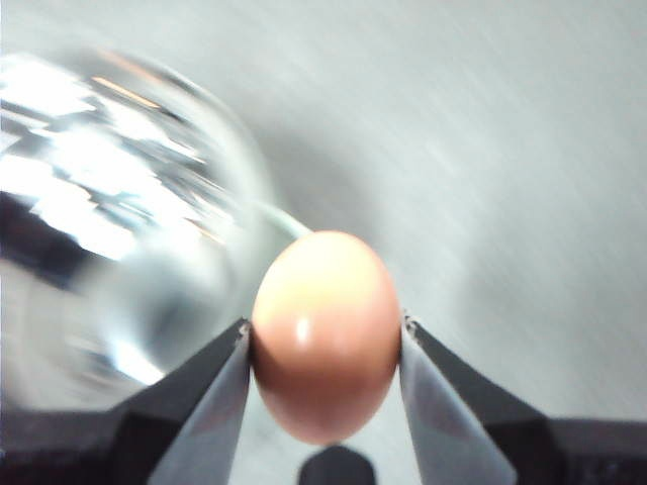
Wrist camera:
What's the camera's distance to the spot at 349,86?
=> The camera sees the spot at 349,86 at a depth of 433 mm.
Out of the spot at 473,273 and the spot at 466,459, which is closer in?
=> Of the spot at 473,273 and the spot at 466,459, nearest the camera position is the spot at 466,459.
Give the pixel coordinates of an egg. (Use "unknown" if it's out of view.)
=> 326,334
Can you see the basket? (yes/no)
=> No
